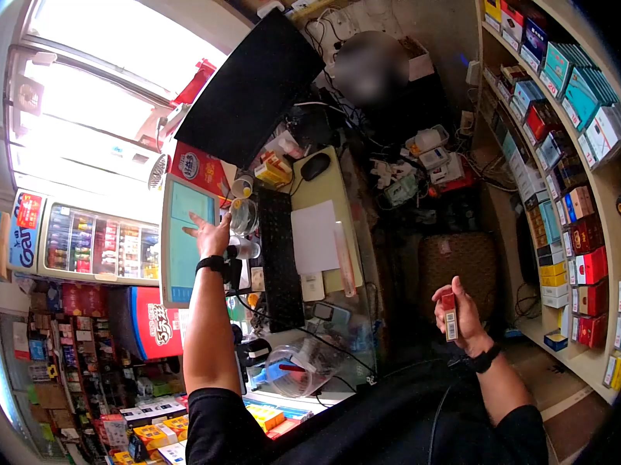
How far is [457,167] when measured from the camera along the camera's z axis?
1.006 m

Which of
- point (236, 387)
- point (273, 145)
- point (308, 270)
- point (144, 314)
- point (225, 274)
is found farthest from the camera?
point (144, 314)

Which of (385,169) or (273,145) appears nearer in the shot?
(273,145)

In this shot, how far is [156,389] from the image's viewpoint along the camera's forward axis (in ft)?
6.704

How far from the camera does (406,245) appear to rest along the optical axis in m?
1.428

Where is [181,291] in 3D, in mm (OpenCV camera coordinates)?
(-328, 155, 537)

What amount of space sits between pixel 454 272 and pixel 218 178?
104.0cm

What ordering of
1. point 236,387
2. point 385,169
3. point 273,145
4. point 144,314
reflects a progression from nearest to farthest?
point 236,387
point 273,145
point 385,169
point 144,314

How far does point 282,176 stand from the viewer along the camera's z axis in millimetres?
825

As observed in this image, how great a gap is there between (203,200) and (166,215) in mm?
167

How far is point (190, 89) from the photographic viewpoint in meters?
0.731

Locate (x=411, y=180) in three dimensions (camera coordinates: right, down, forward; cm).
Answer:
(49.9, -25.5, 108.6)

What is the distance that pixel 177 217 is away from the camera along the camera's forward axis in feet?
1.944

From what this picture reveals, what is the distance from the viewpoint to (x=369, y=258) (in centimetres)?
88.5

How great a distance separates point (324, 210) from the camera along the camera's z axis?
2.441ft

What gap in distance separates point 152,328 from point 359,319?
1901mm

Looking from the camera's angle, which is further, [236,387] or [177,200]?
[177,200]

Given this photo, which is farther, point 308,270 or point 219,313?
point 308,270

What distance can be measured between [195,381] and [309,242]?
0.534m

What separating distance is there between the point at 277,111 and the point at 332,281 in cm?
63.4

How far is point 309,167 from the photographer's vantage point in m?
0.794

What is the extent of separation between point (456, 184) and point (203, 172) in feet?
3.818

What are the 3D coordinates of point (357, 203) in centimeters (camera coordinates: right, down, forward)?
(19.1, -11.8, 95.1)
